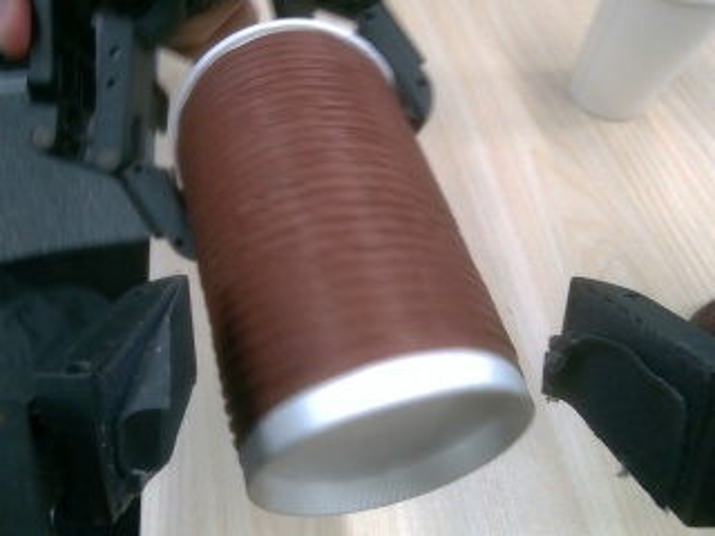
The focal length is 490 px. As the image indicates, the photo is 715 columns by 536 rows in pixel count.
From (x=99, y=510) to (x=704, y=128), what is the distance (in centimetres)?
40.6

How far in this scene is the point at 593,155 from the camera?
32.2 centimetres

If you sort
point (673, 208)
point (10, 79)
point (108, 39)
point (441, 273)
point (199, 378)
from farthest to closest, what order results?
point (10, 79), point (673, 208), point (199, 378), point (108, 39), point (441, 273)

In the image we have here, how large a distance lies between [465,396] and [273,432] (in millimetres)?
37

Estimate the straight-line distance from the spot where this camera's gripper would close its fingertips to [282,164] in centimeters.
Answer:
3.8

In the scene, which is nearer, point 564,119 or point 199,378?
point 199,378

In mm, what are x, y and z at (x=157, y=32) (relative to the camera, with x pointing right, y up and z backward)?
(-65, 77, -154)

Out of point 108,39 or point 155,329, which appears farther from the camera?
point 108,39

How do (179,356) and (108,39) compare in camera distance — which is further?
(108,39)

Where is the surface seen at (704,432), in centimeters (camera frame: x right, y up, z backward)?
(4.6, -2.2, -6.7)

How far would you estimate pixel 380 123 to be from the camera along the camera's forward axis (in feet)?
0.433

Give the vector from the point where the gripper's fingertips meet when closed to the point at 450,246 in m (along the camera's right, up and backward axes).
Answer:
(0.020, 0.012, -0.005)

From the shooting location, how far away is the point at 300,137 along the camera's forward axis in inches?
4.73

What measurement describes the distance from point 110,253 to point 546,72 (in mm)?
397

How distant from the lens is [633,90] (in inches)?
12.39

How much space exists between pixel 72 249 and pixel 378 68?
404 millimetres

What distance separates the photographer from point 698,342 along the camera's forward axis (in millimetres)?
72

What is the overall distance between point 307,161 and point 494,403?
6.8 centimetres

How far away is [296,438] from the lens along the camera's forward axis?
0.090 metres

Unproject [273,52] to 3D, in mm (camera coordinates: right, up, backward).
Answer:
(-24, 61, -136)

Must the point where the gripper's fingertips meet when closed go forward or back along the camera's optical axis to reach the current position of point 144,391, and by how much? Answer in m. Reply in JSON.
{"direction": "back", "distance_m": 0.043}

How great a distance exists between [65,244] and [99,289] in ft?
2.010

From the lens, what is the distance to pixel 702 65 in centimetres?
37.1

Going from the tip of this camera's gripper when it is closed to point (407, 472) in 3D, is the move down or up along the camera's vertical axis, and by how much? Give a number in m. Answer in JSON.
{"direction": "down", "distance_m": 0.043}

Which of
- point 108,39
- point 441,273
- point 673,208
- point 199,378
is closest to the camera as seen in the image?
point 441,273

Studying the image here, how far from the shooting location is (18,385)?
0.994ft

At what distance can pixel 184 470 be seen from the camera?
213 mm
